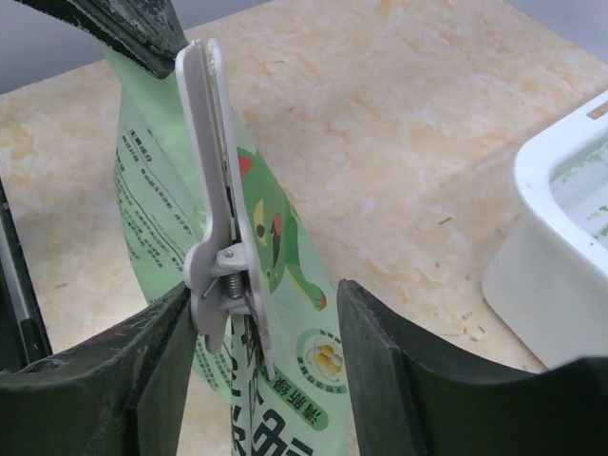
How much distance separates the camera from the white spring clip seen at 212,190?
roughly 12.5cm
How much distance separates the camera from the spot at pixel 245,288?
roughly 14.0cm
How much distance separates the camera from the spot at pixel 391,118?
roughly 47.7cm
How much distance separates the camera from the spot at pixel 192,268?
roughly 12.2cm
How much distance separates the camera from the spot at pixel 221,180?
roughly 13.1cm
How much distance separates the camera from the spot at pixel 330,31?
roughly 56.3cm
